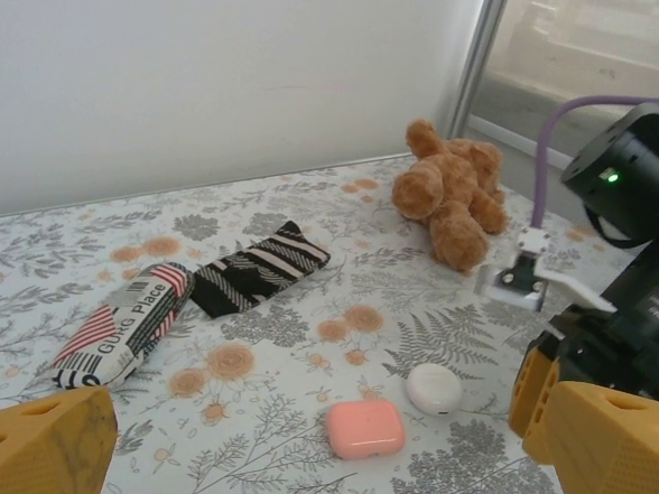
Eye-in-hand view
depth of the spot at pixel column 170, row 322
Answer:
408 mm.
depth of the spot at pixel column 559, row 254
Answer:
644 mm.
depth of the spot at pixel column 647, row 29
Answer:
697 mm.
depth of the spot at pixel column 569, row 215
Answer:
755 mm.
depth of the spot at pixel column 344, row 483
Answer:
320 mm.
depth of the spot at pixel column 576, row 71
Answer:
792 mm.
